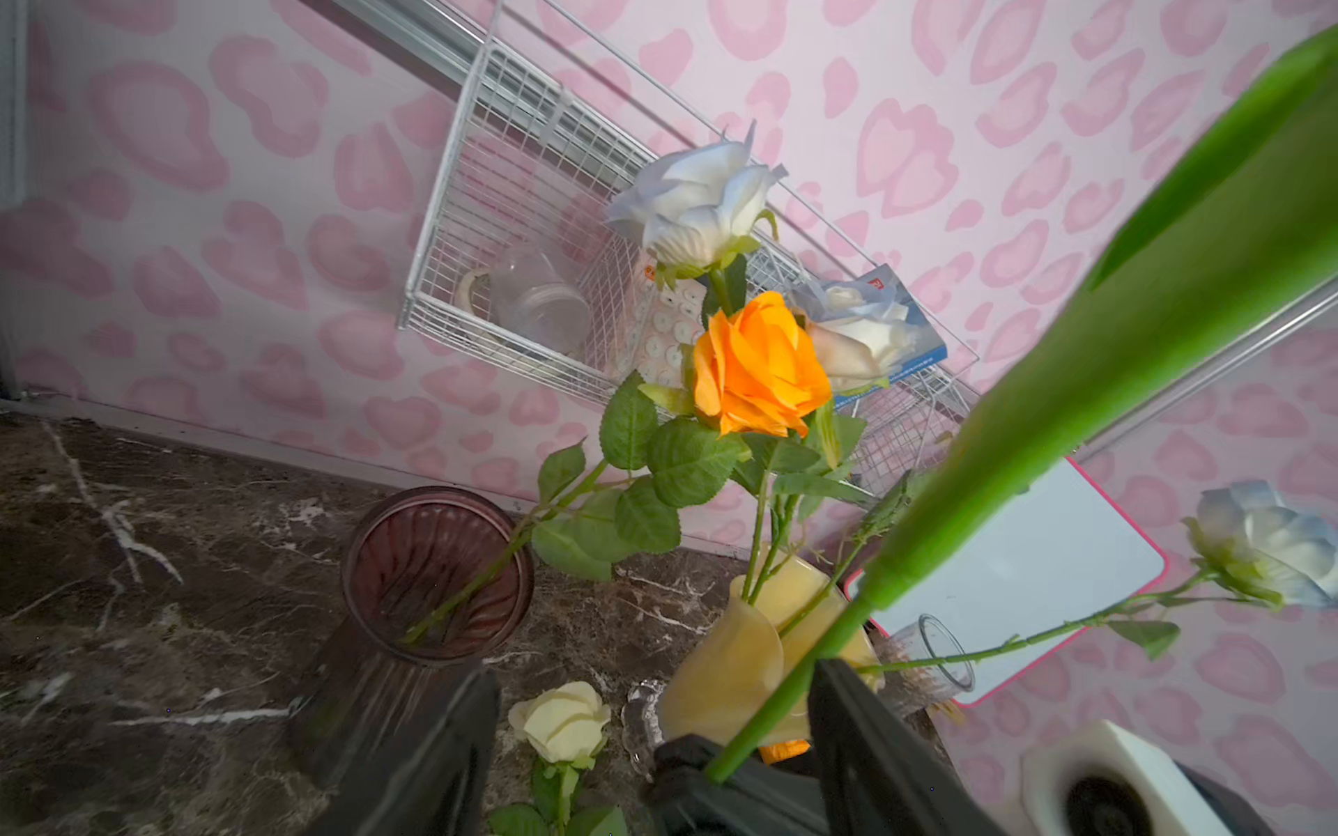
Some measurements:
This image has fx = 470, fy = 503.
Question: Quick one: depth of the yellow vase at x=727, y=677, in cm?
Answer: Close to 36.6 centimeters.

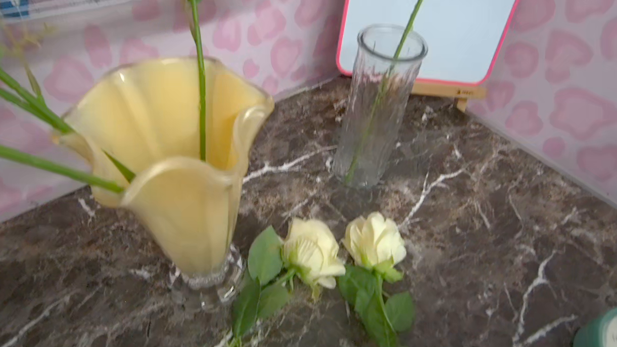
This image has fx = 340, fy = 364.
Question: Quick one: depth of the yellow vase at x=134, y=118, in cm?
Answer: Close to 28.0 centimeters.

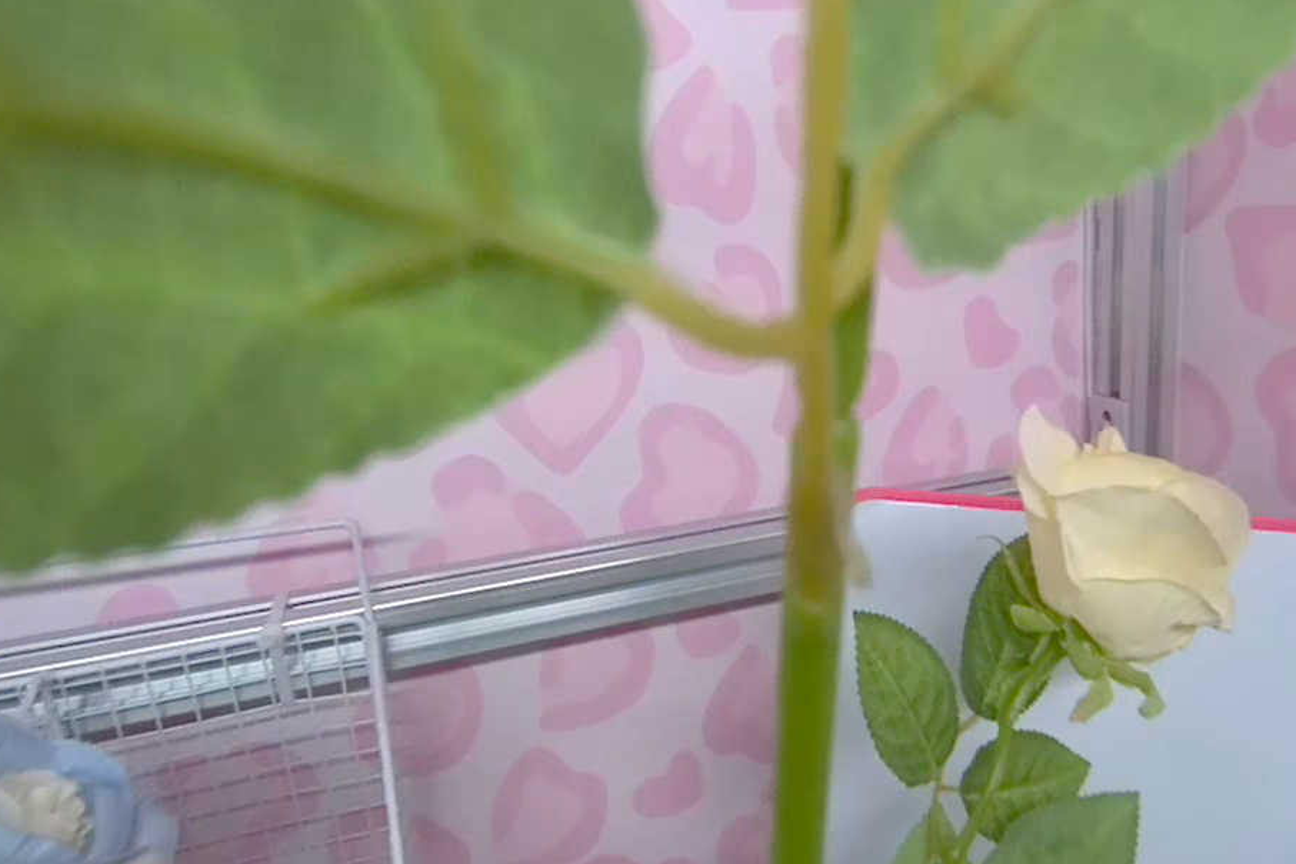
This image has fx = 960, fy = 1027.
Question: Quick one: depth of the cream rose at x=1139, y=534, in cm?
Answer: Close to 28.5 centimeters.

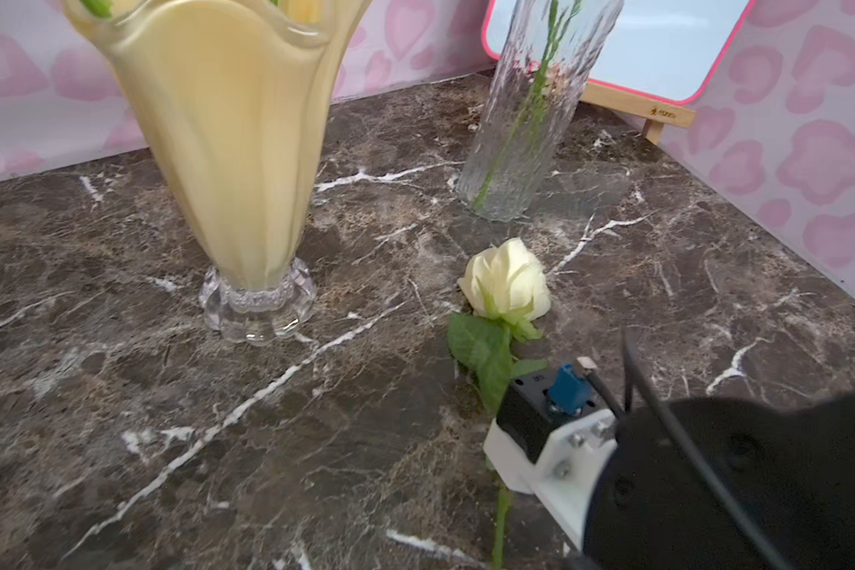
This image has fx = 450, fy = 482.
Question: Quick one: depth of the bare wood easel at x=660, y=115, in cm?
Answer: Close to 54.7 centimeters.

